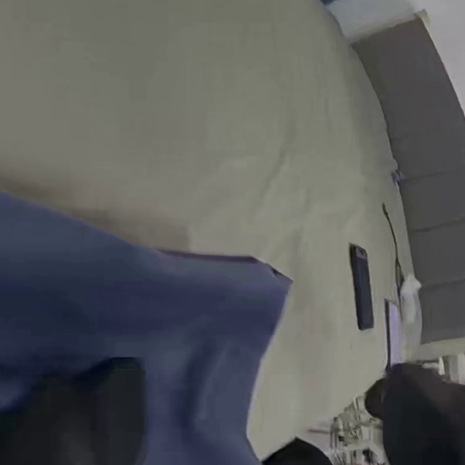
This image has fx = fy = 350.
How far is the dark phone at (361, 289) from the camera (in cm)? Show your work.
True size ≈ 15.0 cm
Edges: (357, 245), (366, 329)
Size in the image = √((366 − 357)² + (329 − 245)²) = 84 px
Distance = focal length × true size ÷ size in the image = 350 × 15.0 ÷ 84 = 62.5 cm
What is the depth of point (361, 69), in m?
1.112
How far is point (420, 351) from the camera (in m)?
0.869
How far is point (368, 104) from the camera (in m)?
0.980
